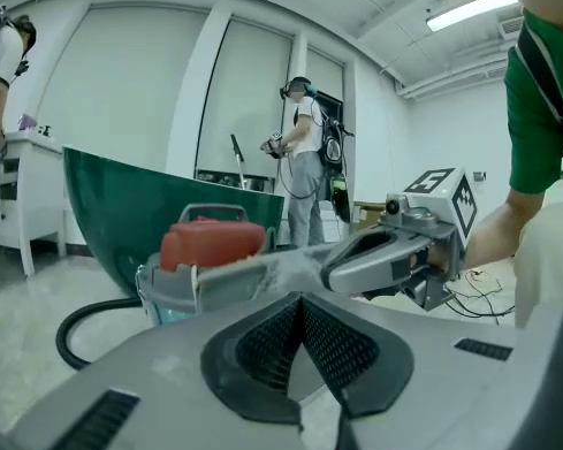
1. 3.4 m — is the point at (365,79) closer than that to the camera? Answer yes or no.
yes
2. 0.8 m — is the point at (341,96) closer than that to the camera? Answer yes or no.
no
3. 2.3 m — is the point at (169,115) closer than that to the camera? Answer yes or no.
yes
